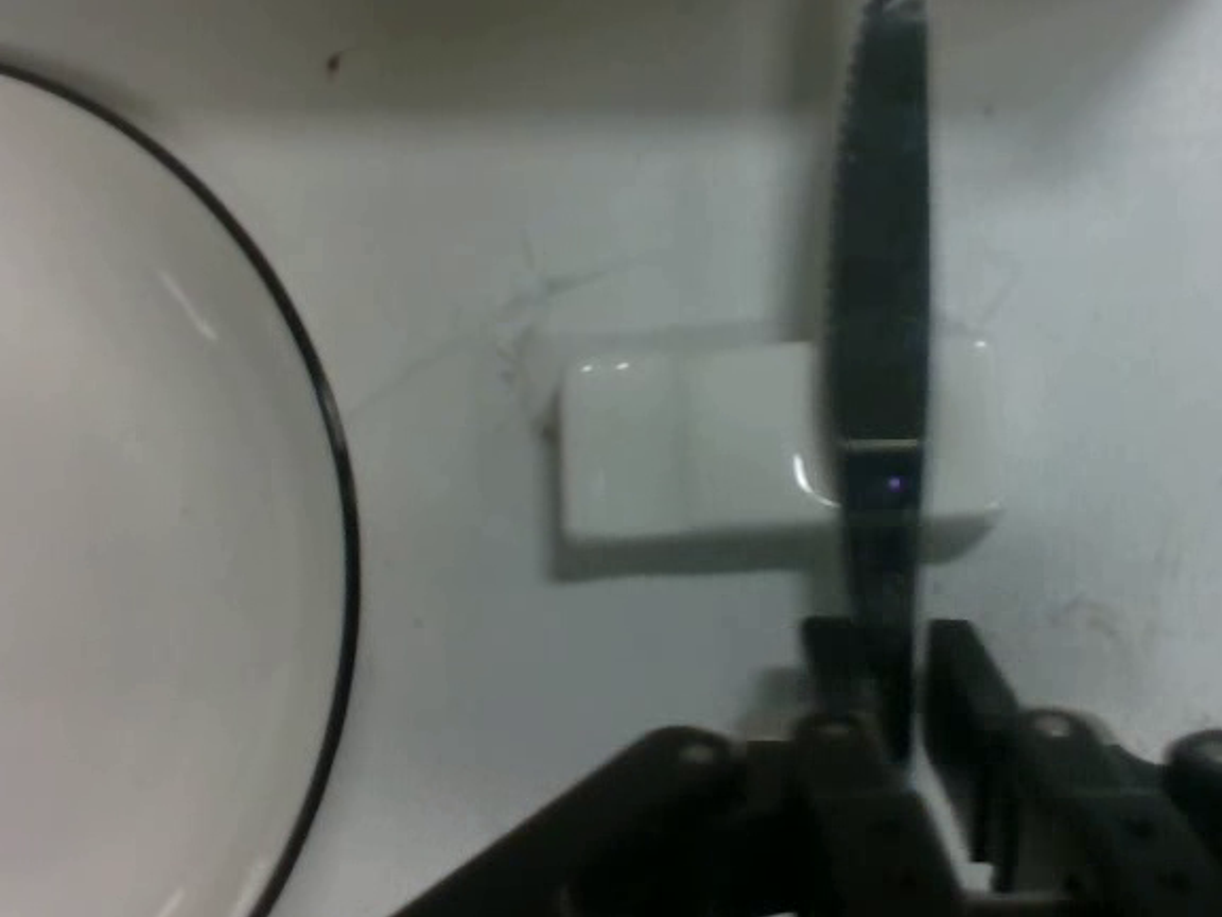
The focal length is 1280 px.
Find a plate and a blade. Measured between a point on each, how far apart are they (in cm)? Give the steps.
Plate: pixel (181, 516), depth: about 22.4 cm
Blade: pixel (879, 247), depth: about 21.3 cm
Offset in the image plane: about 12.8 cm
Depth offset = 22.4 - 21.3 = 1.1 cm
Straight-line distance = sqrt(offset in the image plane^2 + depth offset^2) = sqrt(12.8^2 + 1.1^2) = 12.8 cm
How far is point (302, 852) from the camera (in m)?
0.221
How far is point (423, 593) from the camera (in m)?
0.227
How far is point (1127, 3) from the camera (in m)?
0.240
